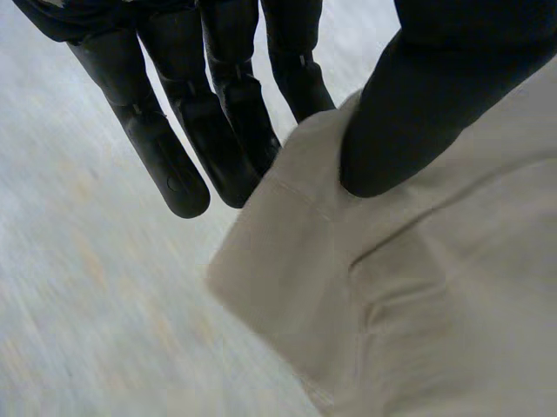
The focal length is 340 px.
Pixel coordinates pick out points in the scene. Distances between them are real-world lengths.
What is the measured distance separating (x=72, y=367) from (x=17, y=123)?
45.7 cm

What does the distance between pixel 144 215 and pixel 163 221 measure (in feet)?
0.11

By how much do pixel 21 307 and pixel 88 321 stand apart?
10.8 centimetres

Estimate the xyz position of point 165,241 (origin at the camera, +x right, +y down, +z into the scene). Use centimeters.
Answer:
(-19.2, 5.2, 57.8)

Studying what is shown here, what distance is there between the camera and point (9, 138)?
62.5 cm

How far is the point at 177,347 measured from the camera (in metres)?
0.53

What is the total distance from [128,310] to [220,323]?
0.15 m

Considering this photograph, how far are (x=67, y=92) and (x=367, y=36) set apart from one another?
637 millimetres

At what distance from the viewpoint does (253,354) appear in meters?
0.53

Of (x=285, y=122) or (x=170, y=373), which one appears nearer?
(x=170, y=373)

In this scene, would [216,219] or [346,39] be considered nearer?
[216,219]

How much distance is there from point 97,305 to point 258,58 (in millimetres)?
562

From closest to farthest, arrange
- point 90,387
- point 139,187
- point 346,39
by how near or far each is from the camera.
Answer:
point 90,387, point 139,187, point 346,39

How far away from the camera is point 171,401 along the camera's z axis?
1.644ft

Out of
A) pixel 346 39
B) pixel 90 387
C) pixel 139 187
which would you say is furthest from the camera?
pixel 346 39

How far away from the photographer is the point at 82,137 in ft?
2.08

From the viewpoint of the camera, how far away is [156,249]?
0.57 meters

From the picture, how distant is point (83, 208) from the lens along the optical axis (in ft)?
1.93

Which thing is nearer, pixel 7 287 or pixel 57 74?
pixel 7 287

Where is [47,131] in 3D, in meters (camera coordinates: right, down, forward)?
(-0.435, -0.150, 0.635)

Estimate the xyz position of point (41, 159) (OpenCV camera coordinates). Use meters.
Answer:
(-0.433, -0.095, 0.616)

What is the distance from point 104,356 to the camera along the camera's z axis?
51.5 centimetres

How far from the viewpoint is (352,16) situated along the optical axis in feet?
2.51
